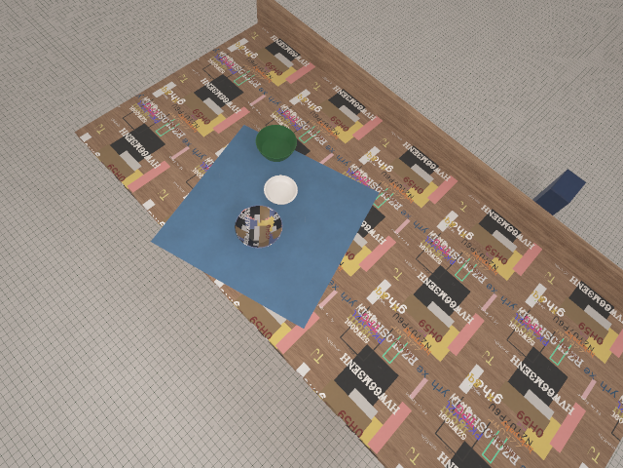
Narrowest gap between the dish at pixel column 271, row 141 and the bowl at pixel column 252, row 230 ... 0.152 meters
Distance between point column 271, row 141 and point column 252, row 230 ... 0.292 meters
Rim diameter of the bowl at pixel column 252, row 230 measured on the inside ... 0.118 meters
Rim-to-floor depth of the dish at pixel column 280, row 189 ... 0.015 meters
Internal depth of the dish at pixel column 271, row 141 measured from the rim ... 0.039 meters
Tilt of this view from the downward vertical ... 25°
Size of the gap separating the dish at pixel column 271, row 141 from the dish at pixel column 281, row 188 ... 0.044 meters
